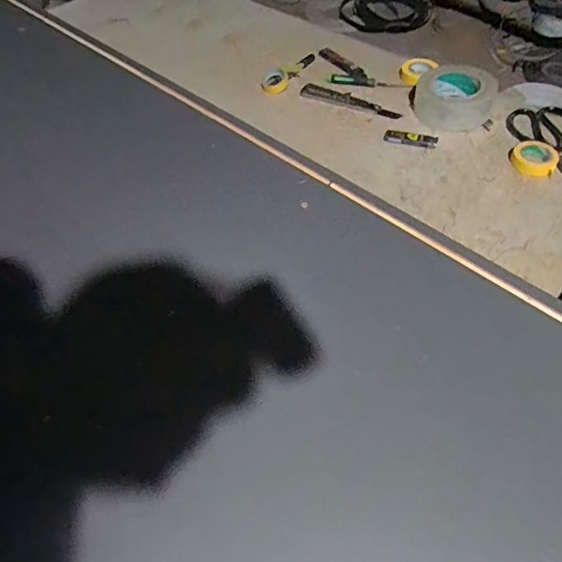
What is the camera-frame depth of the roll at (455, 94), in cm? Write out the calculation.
Edge pixels: (414, 95), (497, 95)
Physical size parallel to the image plane ≈ 13.7 cm
Size in pixels = 497 - 414 = 83 px
Focal length ≈ 480 px
Distance from the camera = focal length · physical size / size in pixels = 480 · 13.7 / 83 = 79.2 cm
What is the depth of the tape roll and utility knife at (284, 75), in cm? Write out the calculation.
Edge pixels: (269, 94), (310, 53)
Physical size parallel to the image plane ≈ 10.8 cm
Size in pixels = √((310 - 269)² + (94 - 53)²) = 58 px
Distance from the camera = focal length · physical size / size in pixels = 480 · 10.8 / 58 = 89.4 cm
